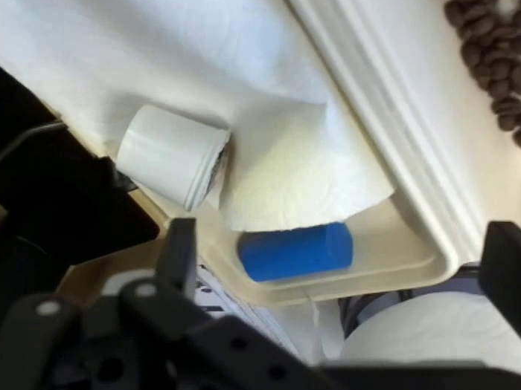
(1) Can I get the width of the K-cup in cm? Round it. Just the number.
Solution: 4
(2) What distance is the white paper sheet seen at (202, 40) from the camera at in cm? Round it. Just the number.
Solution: 19
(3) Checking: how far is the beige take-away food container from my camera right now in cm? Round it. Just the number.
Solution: 23
